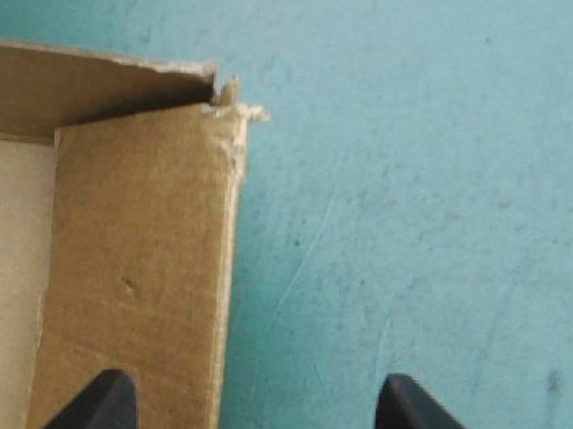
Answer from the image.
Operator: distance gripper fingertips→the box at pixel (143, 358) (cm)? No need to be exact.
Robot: 8cm.
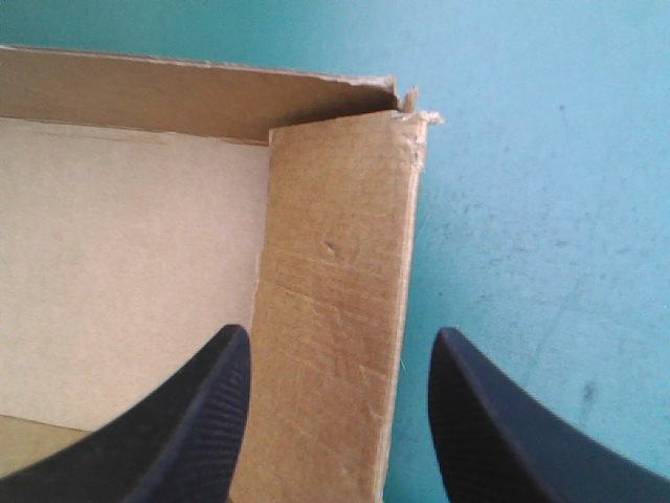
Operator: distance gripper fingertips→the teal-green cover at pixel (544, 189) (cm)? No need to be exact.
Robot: 19cm.
